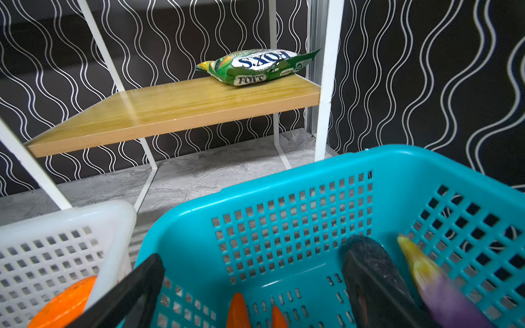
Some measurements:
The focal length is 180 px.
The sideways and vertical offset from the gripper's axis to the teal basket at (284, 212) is 33 mm right and 35 mm down.
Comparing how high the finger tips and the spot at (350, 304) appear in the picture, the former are higher.
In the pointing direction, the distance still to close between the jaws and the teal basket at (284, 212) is 75 mm.
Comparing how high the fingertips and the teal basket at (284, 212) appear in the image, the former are lower.
